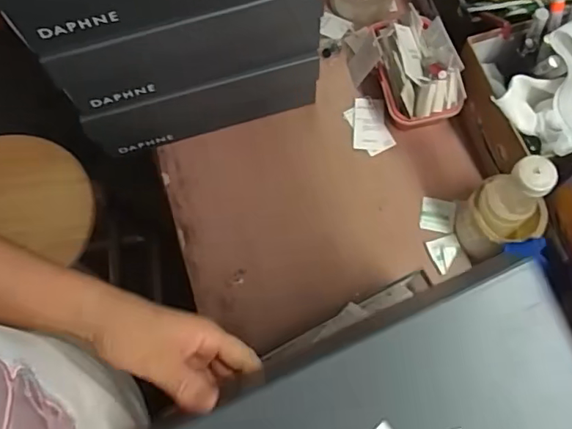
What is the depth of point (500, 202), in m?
0.580
